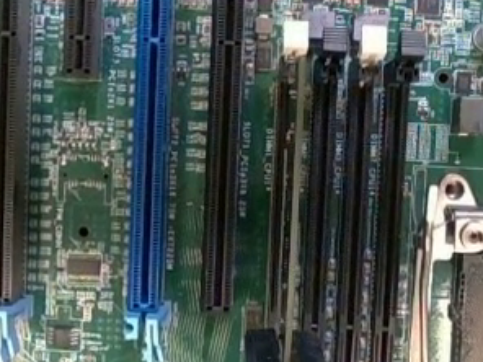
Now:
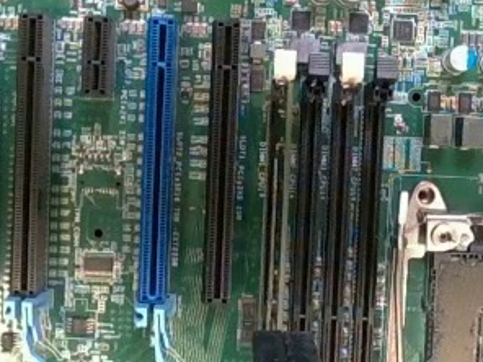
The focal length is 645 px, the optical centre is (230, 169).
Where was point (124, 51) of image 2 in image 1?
[113, 25]
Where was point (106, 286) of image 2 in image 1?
[93, 291]
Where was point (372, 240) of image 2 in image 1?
[393, 240]
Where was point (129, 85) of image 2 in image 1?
[118, 64]
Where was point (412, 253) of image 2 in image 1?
[437, 255]
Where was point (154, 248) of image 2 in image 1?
[146, 249]
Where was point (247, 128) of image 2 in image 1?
[251, 113]
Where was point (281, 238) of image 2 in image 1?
[290, 238]
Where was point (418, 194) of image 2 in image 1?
[445, 188]
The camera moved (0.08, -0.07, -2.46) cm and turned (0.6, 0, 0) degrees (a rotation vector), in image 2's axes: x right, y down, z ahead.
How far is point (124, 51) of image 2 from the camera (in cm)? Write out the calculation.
In image 1: (113, 25)
Lens distortion: small
Corrected for the turn = (113, 25) rotated by (-0.6, 0, 0) degrees = (113, 32)
Shift in y = 32 - 51 = -19 px
Pixels from centre = 32 - 169 = -137 px
Depth = (focal length * move down - pixels from centre * move ahead) / shift = (645 * (-0.07) - (-137) * (-2.46)) / (-19) = (-45.15 - 337.02) / (-19) = -382.17 / (-19) = 20.1 cm
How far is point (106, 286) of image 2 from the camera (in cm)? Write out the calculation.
In image 1: (93, 291)
Lens distortion: small
Corrected for the turn = (93, 291) rotated by (-0.6, 0, 0) degrees = (93, 298)
Shift in x = 93 - 106 = -13 px
Pixels from centre = 93 - 230 = -137 px
Depth = (focal length * move right - pixels from centre * move ahead) / shift = (645 * 0.08 - (-137) * (-2.46)) / (-13) = (51.6 - 337.02) / (-13) = -285.42 / (-13) = 22.0 cm
